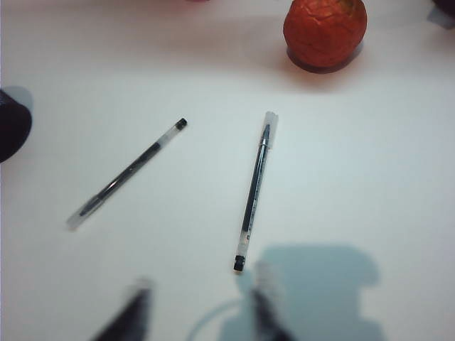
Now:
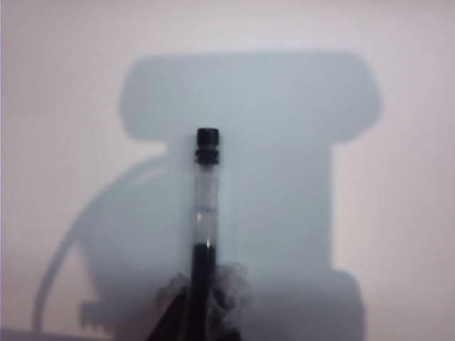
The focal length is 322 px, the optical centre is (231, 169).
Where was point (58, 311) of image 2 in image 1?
[84, 163]
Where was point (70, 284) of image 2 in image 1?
[90, 155]
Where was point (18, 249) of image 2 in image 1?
[76, 145]
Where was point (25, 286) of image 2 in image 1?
[75, 156]
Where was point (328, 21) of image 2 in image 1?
[180, 85]
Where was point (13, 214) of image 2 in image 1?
[78, 135]
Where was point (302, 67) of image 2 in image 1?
[171, 96]
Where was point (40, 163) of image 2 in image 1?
[91, 121]
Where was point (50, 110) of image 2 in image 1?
[99, 107]
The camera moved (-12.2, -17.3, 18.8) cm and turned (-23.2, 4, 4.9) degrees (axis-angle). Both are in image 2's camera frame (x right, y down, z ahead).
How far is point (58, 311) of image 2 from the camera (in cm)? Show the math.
Same point in image 1: (84, 163)
Lens distortion: small
With the camera's turn undone = (84, 163) rotated by (23.2, -4, -4.9) degrees = (35, 37)
Disparity in y = 37 - 311 = -274 px
Pixels from centre = 37 - 169 = -132 px
Depth = (focal length × move down - pixels from centre × move ahead) / disparity = (322 × (-17.3) - (-132) × 18.8) / (-274) = (-5570.6 - (-2481.6)) / (-274) = -3089 / (-274) = 11.3 cm
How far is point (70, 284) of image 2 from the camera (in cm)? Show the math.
Same point in image 1: (90, 155)
Lens distortion: small
With the camera's turn undone = (90, 155) rotated by (23.2, -4, -4.9) degrees = (39, 27)
Disparity in y = 27 - 284 = -257 px
Pixels from centre = 27 - 169 = -142 px
Depth = (focal length × move down - pixels from centre × move ahead) / disparity = (322 × (-17.3) - (-142) × 18.8) / (-257) = (-5570.6 - (-2669.6)) / (-257) = -2901 / (-257) = 11.3 cm
